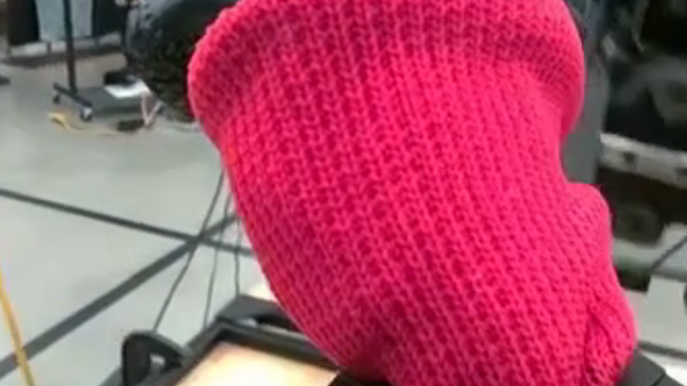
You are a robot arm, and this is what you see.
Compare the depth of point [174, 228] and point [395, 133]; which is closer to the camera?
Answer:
point [395, 133]
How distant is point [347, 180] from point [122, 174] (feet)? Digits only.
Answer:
14.2
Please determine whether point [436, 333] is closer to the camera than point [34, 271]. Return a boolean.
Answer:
true
